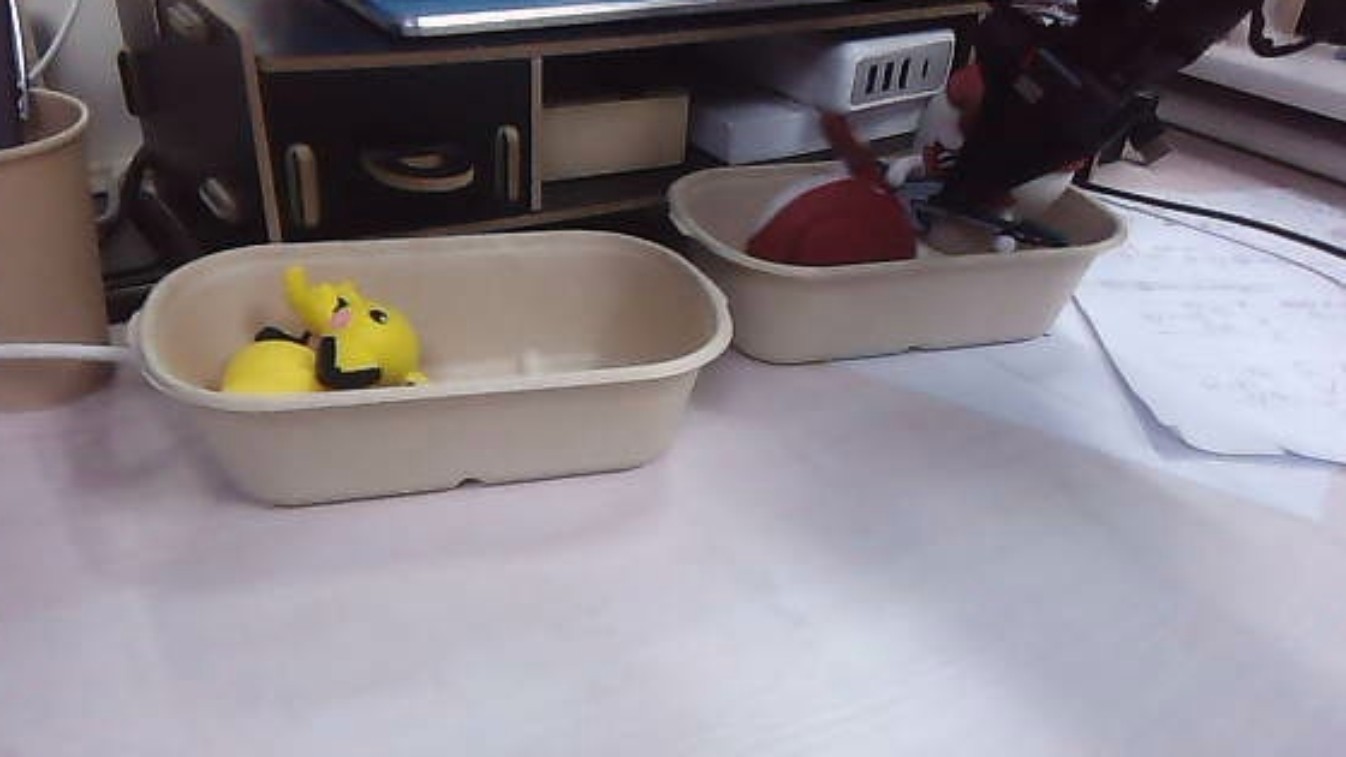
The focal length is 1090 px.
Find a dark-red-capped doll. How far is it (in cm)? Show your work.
Location: (828, 224)
Edges: (806, 190), (915, 252)
Span in pixels = sqrt((915 - 806)^2 + (252 - 190)^2) = 125 px
True span: about 5.0 cm
Distance from the camera = focal length * true span / span in pixels = 1090 * 5.0 / 125 = 43.6 cm
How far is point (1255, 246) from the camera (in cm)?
57.1
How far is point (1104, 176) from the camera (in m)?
0.649
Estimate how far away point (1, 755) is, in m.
0.259
